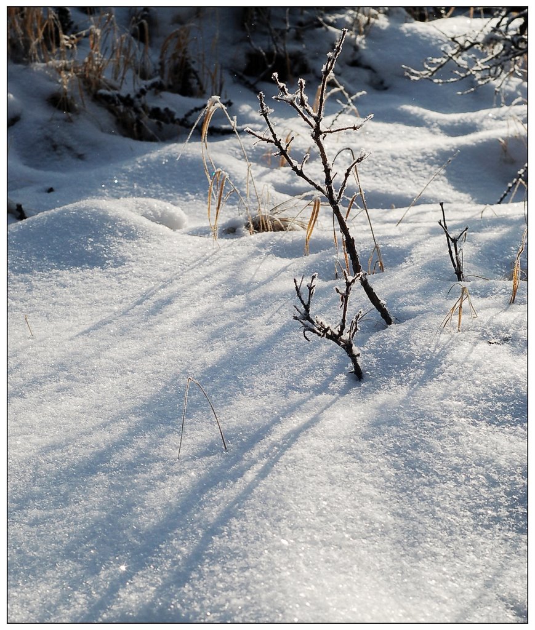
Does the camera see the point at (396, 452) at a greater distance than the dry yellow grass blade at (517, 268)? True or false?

False.

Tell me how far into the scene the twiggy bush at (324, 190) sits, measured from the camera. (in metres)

Roughly 1.389 metres.

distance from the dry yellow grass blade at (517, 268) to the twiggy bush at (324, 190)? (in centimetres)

Roughly 37.7 centimetres.

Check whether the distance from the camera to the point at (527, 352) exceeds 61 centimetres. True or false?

True.

